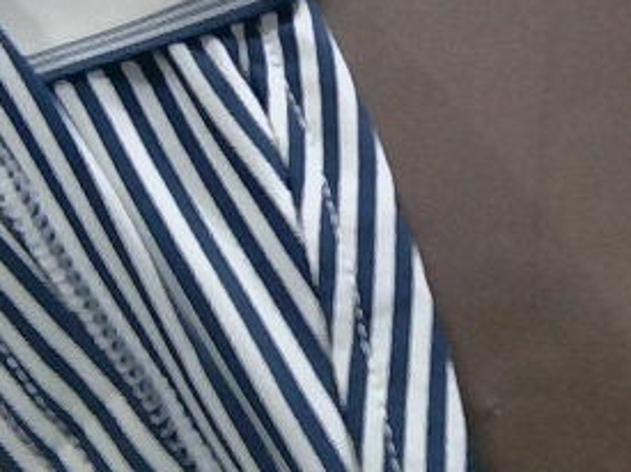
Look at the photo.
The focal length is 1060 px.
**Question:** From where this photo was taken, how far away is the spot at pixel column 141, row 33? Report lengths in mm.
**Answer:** Its depth is about 190 millimetres.

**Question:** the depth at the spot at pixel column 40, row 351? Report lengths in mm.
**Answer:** Looks like 187 millimetres.

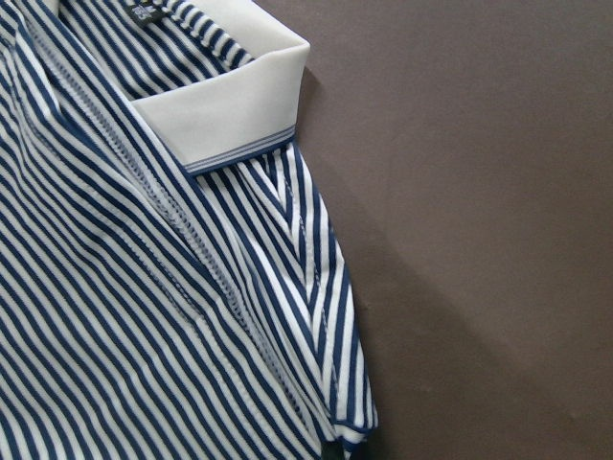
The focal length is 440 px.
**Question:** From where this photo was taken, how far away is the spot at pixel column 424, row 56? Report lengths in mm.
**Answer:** Its depth is about 199 millimetres.

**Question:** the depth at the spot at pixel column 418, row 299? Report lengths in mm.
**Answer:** Looks like 187 millimetres.

